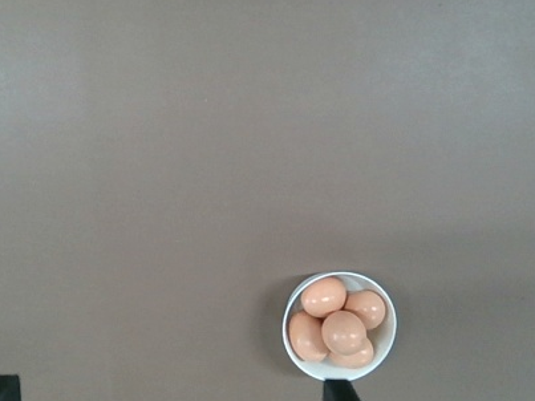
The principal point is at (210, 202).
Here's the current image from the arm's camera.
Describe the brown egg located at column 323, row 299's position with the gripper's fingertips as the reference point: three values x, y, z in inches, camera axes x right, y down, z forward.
(5.0, 1.6, 14.3)
